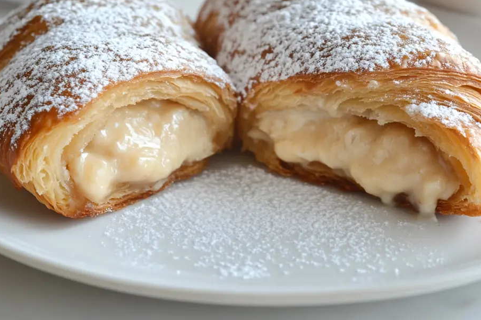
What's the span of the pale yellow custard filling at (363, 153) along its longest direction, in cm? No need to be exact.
6 cm
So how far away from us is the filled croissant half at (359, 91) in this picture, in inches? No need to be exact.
13 in
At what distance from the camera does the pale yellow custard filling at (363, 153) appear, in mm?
323 mm
